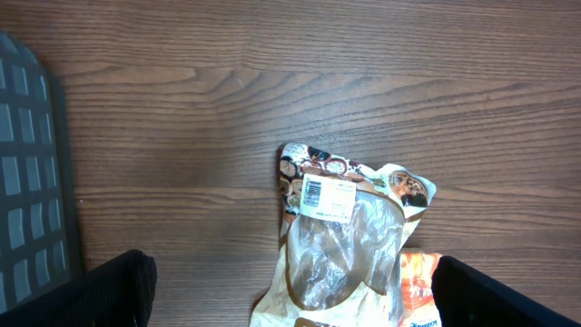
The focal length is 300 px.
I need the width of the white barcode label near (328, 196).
Around 4.9 centimetres across.

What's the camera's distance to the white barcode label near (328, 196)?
Looks like 27.1 centimetres.

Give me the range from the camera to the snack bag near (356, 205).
It's roughly 27.1 centimetres from the lens.

